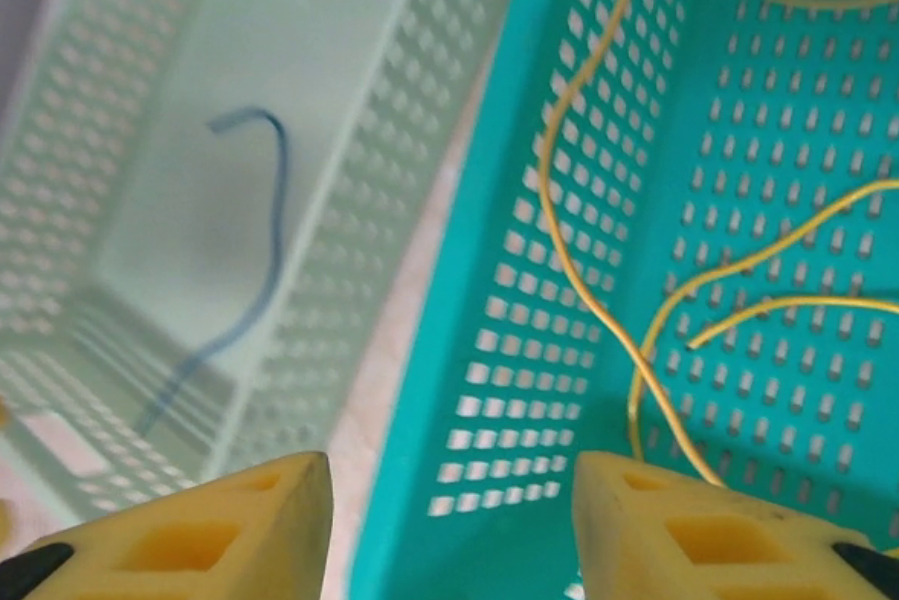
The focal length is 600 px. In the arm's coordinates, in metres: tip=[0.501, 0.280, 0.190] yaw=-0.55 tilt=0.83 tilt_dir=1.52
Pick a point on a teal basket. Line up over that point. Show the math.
Teal basket: pixel (734, 110)
Where the gripper would land: (647, 434)
Gap right in the picture ≈ 0.047 m
Gap up in the picture ≈ 0.130 m
Picture right, in the arm's axes = (cos(yaw), sin(yaw)) = (cos(-0.55), sin(-0.55)) = (0.853, -0.523)
Picture up, in the arm's axes = (-sin(yaw), cos(yaw)) = (0.523, 0.853)
Move = gap right * picture right + gap up * picture up = 0.047 * (0.853, -0.523) + 0.130 * (0.523, 0.853) = (0.108, 0.086) m
Target = tip + move = (0.501, 0.280) + (0.108, 0.086) = (0.609, 0.366) m
Distance to move = sqrt(0.108^2 + 0.086^2) = 0.138 m
Lined up before moving (within 0.02 m)? 0.138 >= 0.02, so no
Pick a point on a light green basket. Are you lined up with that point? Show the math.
Light green basket: pixel (338, 6)
Where the gripper would land: (647, 434)
Gap right in the picture ≈ -0.155 m
Gap up in the picture ≈ 0.244 m
Picture right, in the arm's axes = (cos(yaw), sin(yaw)) = (cos(-0.55), sin(-0.55)) = (0.853, -0.523)
Picture up, in the arm's axes = (-sin(yaw), cos(yaw)) = (0.523, 0.853)
Move = gap right * picture right + gap up * picture up = -0.155 * (0.853, -0.523) + 0.244 * (0.523, 0.853) = (-0.005, 0.289) m
Target = tip + move = (0.501, 0.280) + (-0.005, 0.289) = (0.496, 0.569) m
Distance to move = sqrt((-0.005)^2 + 0.289^2) = 0.289 m
Lined up (within 0.02 m)? 0.289 >= 0.02, so no
